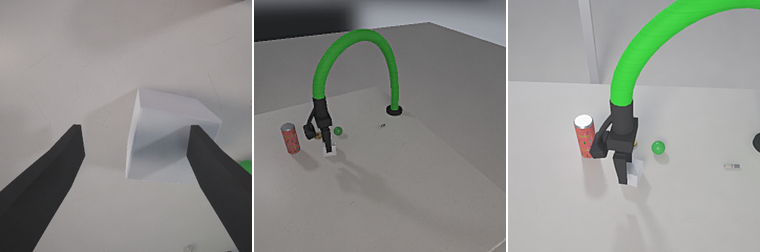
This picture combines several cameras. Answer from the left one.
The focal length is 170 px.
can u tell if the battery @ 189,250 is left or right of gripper right
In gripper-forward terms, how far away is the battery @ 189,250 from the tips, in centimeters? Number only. 4.9
